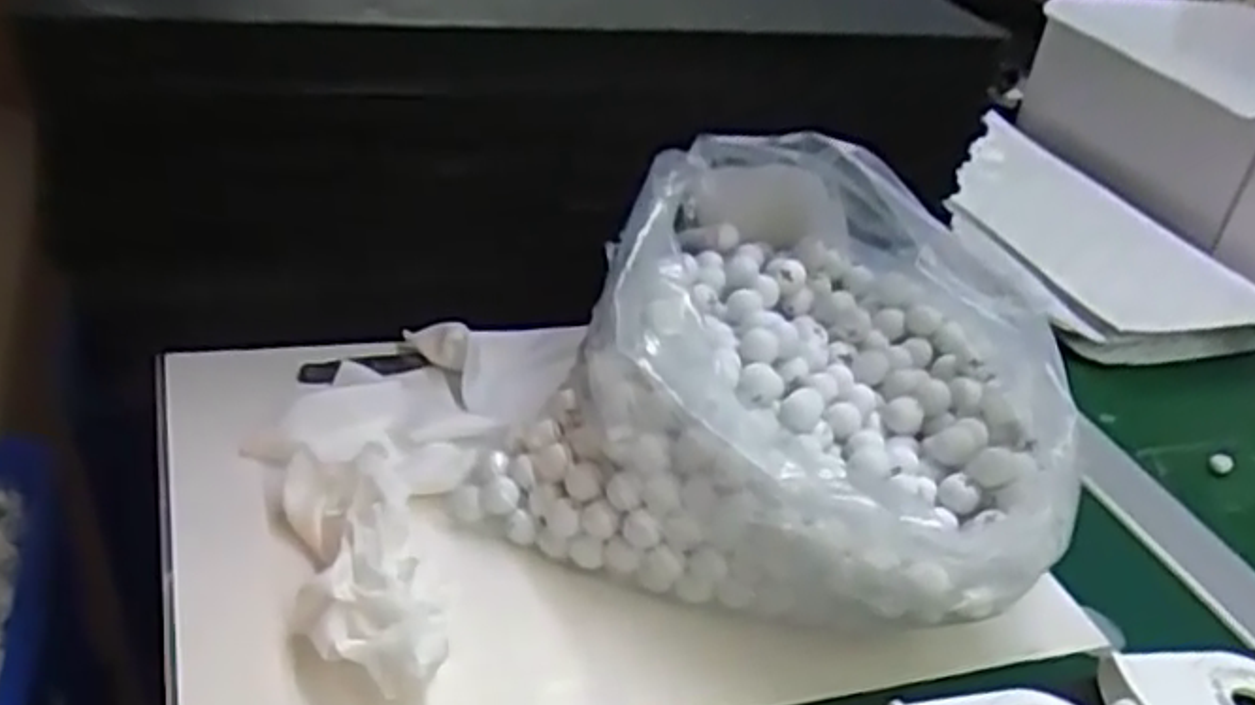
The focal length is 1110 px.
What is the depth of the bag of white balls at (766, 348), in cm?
48.6
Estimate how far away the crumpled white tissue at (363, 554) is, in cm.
42.6
